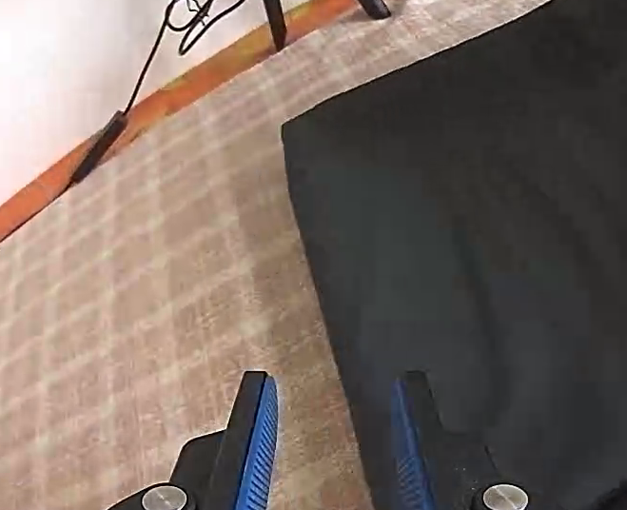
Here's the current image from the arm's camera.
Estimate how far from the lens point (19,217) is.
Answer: 48.3cm
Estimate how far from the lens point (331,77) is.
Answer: 36.0cm
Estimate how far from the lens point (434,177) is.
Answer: 22.6cm
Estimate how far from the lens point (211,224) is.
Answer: 31.3cm
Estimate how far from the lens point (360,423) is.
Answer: 19.1cm
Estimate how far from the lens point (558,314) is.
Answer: 16.1cm
